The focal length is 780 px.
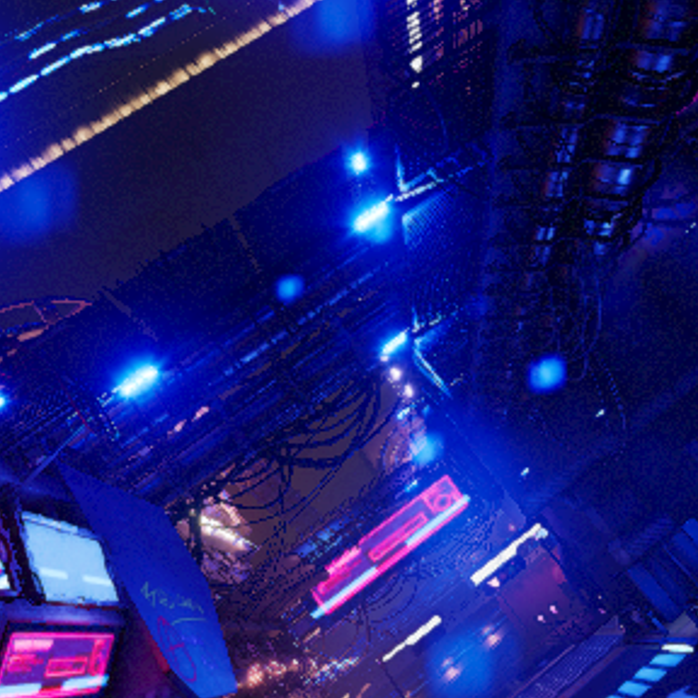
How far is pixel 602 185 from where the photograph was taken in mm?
17312

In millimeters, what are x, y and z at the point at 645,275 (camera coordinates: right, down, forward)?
(15919, -4005, 40093)

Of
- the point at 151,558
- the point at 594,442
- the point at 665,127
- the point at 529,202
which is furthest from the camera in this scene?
the point at 594,442

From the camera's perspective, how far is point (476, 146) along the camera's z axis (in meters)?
16.1

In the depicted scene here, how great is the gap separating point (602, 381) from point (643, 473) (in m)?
4.93

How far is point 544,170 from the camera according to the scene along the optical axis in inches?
634

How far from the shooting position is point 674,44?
12.8 meters

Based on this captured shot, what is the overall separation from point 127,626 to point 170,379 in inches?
493

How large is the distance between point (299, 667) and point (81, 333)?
987 inches

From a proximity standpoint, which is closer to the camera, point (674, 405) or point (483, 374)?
point (483, 374)

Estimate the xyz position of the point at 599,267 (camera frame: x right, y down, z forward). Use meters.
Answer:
(6.91, -2.25, 20.63)

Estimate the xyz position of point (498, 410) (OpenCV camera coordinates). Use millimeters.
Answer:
(6875, 2715, 34746)

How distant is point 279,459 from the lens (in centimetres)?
2727

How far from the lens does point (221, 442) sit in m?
26.9

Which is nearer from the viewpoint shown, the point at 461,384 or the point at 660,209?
the point at 461,384

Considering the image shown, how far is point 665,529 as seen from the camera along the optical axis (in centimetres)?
3523

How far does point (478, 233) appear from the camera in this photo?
19735 millimetres

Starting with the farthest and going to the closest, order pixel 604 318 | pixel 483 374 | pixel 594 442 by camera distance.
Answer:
pixel 604 318 → pixel 594 442 → pixel 483 374

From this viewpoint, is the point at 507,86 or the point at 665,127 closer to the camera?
the point at 507,86

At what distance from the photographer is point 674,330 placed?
3814 cm

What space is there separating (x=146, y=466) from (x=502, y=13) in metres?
20.4

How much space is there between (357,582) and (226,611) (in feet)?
61.3

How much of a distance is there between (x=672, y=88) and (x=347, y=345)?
1555 cm
